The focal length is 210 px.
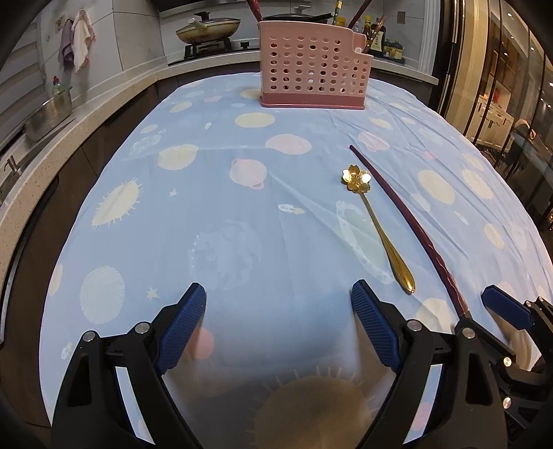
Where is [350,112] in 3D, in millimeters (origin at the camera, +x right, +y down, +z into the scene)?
(118, -180, 296)

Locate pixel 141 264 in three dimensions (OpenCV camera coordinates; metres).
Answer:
(-0.097, 0.028, 0.128)

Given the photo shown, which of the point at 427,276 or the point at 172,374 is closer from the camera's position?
the point at 172,374

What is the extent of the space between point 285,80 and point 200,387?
1.198 ft

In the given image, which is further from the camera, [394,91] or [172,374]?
[394,91]

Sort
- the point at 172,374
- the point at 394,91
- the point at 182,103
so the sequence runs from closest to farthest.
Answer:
the point at 172,374 < the point at 182,103 < the point at 394,91

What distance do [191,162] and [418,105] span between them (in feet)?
1.771

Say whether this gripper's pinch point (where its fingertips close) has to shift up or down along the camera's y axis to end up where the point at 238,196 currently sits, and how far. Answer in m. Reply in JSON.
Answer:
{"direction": "up", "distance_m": 0.057}

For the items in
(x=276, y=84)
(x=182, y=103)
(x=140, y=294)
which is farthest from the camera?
(x=182, y=103)

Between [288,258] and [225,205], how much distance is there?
6.6 centimetres

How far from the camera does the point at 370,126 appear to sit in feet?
0.864

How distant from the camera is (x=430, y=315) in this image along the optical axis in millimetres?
102

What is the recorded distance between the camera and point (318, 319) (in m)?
0.108

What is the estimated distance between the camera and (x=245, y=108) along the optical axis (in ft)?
0.969

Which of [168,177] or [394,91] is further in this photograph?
[394,91]

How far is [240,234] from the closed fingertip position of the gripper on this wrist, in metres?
0.040

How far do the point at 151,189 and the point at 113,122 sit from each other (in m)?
0.419

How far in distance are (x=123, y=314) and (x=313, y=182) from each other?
17.9cm

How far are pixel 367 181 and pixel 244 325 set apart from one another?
150 mm

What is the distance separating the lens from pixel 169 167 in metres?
0.196

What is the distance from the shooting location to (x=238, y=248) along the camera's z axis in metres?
0.138

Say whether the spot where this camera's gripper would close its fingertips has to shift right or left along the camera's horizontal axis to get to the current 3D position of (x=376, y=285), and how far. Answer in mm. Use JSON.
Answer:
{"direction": "right", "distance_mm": 63}

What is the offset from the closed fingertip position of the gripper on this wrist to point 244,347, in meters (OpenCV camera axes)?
(-0.017, 0.030, -0.033)

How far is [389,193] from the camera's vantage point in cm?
17.2

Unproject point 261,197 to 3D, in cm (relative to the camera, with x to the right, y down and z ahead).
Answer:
(-1.2, -2.1, 16.8)

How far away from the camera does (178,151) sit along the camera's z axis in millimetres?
216

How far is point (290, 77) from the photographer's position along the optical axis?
26.6 centimetres
